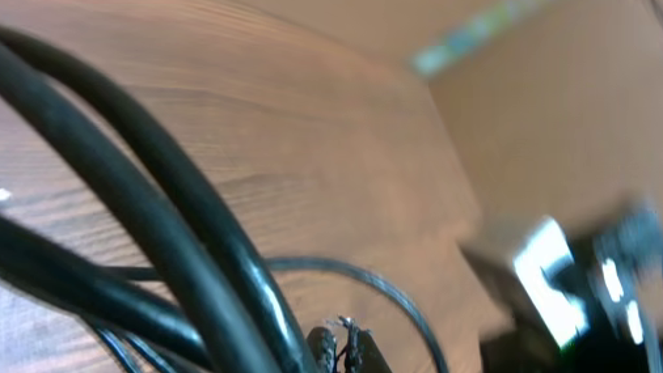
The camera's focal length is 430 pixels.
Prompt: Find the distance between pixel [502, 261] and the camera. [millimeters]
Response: 151

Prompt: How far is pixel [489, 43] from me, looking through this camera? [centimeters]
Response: 91.0

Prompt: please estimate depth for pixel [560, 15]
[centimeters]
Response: 81.7

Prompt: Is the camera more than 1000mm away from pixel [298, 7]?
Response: no

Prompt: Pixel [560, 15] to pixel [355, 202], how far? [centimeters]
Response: 58.7

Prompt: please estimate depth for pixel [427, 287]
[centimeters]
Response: 63.9

